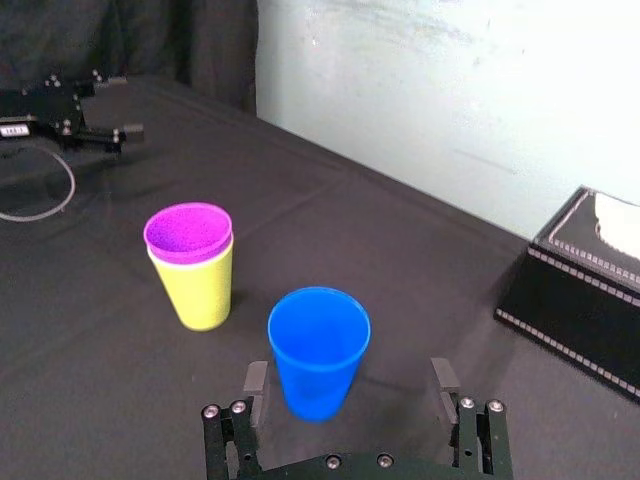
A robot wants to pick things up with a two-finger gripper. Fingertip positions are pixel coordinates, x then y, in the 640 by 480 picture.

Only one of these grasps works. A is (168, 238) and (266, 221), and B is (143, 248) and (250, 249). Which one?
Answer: B

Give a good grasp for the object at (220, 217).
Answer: [[137, 267], [247, 247]]

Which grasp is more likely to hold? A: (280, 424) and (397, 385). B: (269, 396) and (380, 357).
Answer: B

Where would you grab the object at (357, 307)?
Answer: [[253, 347], [380, 359]]

